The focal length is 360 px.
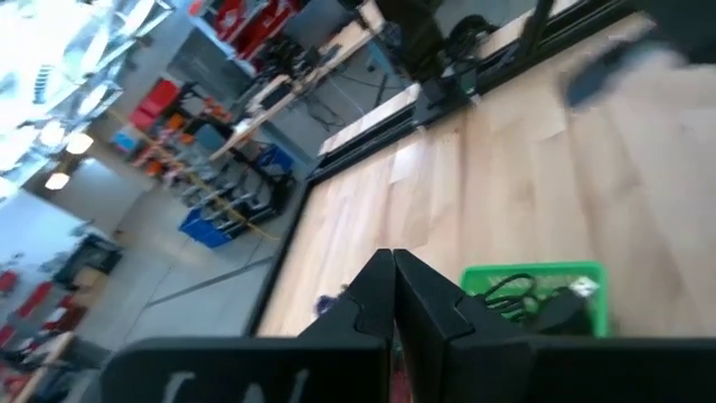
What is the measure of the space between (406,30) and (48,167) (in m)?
5.835

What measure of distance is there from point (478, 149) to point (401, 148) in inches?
7.24

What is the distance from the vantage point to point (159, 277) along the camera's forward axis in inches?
185.05

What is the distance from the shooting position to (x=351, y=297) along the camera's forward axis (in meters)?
0.074

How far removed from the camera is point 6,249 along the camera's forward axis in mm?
4476

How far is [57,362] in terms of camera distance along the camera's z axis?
198.8cm

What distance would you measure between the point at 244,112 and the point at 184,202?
1.311 metres

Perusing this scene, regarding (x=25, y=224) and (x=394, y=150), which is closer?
(x=394, y=150)

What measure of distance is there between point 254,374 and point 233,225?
3.782 metres

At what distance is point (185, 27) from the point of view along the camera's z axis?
492.0 cm

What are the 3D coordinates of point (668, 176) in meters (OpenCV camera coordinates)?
(0.264, -0.025, 0.308)

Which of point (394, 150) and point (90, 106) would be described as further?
point (90, 106)

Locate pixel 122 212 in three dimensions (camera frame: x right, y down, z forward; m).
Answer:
(-3.392, 0.101, 5.105)

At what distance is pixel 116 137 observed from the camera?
3.063 m

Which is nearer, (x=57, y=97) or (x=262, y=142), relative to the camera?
(x=262, y=142)

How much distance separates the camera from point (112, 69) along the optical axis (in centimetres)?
458.6

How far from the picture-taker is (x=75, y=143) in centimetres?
461.4

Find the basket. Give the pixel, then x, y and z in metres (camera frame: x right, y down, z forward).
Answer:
(537, 297), at (0.133, 0.070, 0.272)
